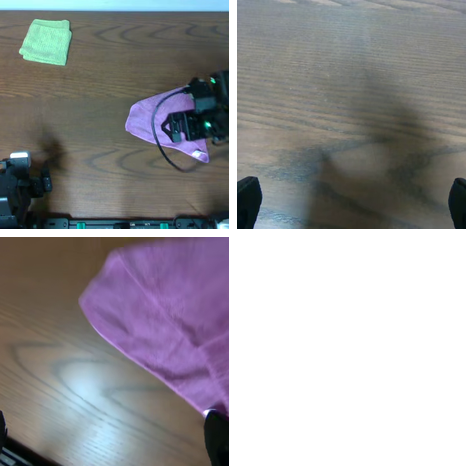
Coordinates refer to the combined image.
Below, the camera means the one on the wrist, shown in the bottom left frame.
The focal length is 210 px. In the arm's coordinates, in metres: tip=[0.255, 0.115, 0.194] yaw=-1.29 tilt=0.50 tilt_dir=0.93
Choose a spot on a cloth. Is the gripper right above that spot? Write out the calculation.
Cloth: pixel (192, 320)
Where the gripper would land: (148, 370)
Offset right in the picture ≈ 0.057 m
Offset up in the picture ≈ 0.068 m
Picture right, in the arm's axes = (cos(yaw), sin(yaw)) = (cos(-1.29), sin(-1.29)) = (0.277, -0.961)
Picture up, in the arm's axes = (-sin(yaw), cos(yaw)) = (0.961, 0.277)
Move = offset right · picture right + offset up · picture up = 0.057 · (0.277, -0.961) + 0.068 · (0.961, 0.277) = (0.081, -0.036) m
Target = tip + move = (0.255, 0.115) + (0.081, -0.036) = (0.336, 0.079) m
Length of the move = √(0.081² + (-0.036)²) = 0.089 m
Lined up (within 0.02 m)? 0.089 ≥ 0.02, so no
